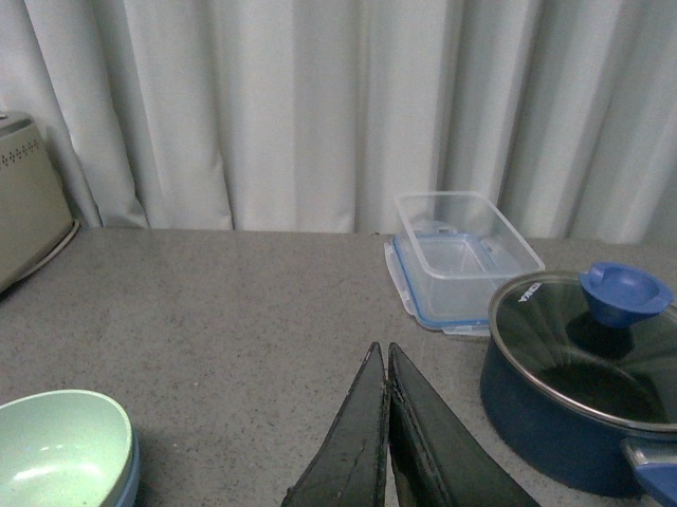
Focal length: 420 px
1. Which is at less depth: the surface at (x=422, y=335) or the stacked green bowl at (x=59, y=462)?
stacked green bowl at (x=59, y=462)
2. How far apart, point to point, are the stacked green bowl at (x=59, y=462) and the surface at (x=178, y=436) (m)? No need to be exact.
0.08
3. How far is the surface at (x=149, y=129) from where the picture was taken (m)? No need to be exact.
0.56
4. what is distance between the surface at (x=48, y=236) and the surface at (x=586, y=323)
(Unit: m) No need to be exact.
0.67
